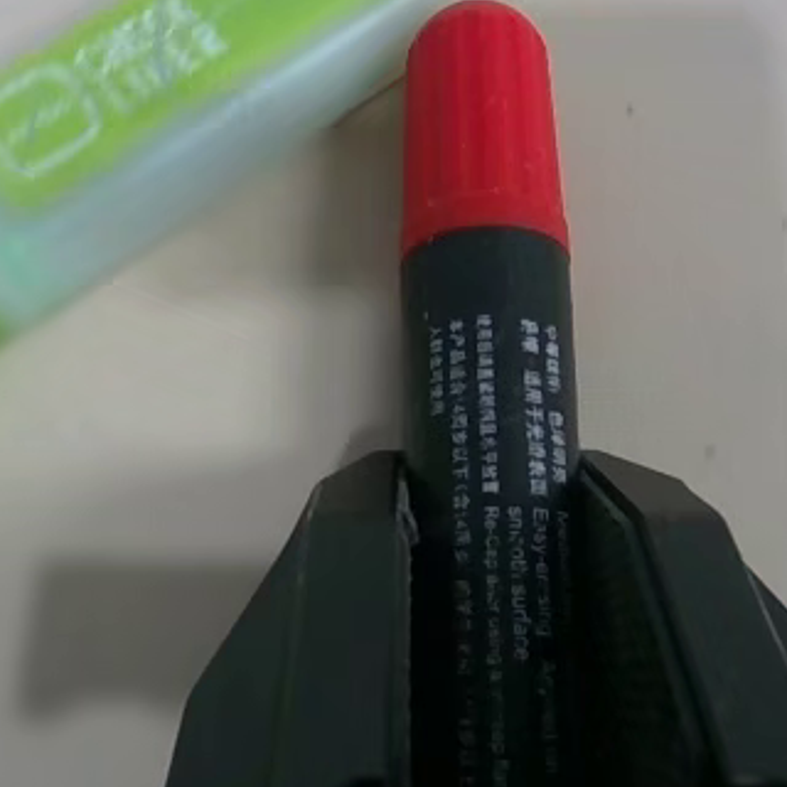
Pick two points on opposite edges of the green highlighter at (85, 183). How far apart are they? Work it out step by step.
Actual size ≈ 2.4 cm
Edges: (12, 65), (132, 257)
Apparent size = √((132 − 12)² + (257 − 65)²) = 226 px
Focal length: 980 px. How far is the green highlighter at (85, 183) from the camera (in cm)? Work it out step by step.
Depth = focal length × actual size ÷ apparent size = 980 × 2.4 ÷ 226 = 10.4 cm
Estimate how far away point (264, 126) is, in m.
0.109
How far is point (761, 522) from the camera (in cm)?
10.5
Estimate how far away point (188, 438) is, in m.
0.106
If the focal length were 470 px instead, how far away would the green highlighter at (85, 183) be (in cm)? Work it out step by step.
Depth = focal length × actual size ÷ apparent size = 470 × 2.4 ÷ 226 = 5.0 cm
